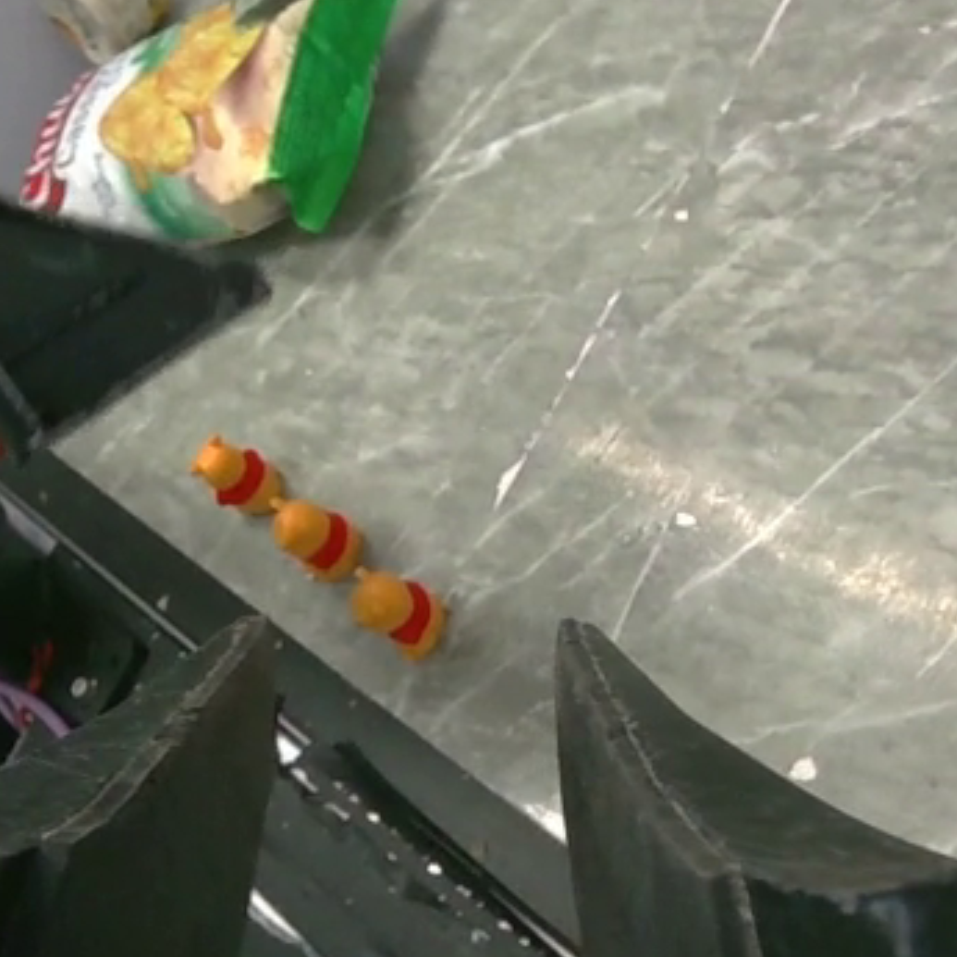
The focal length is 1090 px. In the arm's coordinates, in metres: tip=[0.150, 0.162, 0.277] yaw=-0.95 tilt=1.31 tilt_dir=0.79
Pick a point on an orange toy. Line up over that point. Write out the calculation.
Orange toy: pixel (389, 606)
Spot straight below the gripper: (889, 823)
Error right in the picture ≈ -0.177 m
Error up in the picture ≈ 0.093 m
Picture right, in the arm's axes = (cos(yaw), sin(yaw)) = (cos(-0.95), sin(-0.95)) = (0.582, -0.813)
Picture up, in the arm's axes = (-sin(yaw), cos(yaw)) = (0.813, 0.582)
Move = error right × picture right + error up × picture up = -0.177 × (0.582, -0.813) + 0.093 × (0.813, 0.582) = (-0.027, 0.198) m
Goal = tip + move = (0.150, 0.162) + (-0.027, 0.198) = (0.123, 0.360) m
Length of the move = √((-0.027)² + 0.198²) = 0.200 m
Lined up already (within 0.02 m)? 0.200 ≥ 0.02, so no
